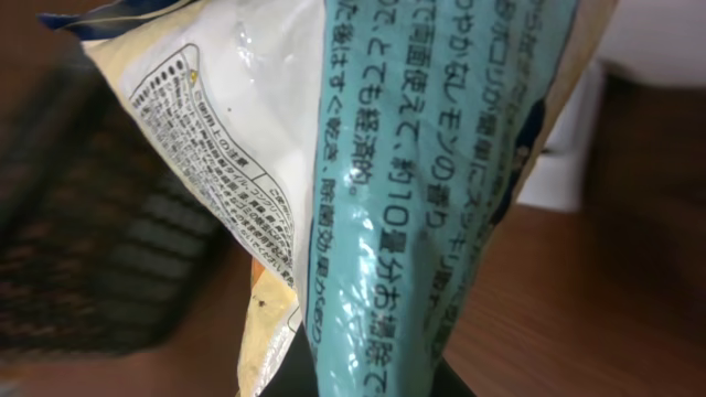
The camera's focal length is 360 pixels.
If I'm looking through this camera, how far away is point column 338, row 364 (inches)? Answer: About 2.4 in
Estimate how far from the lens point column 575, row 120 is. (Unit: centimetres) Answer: About 29.0 cm
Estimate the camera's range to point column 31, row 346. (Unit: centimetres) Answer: About 40.9 cm
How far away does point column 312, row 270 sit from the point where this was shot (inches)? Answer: About 2.5 in
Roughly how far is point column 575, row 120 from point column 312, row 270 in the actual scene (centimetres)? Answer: About 30.6 cm
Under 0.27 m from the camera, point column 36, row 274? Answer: No
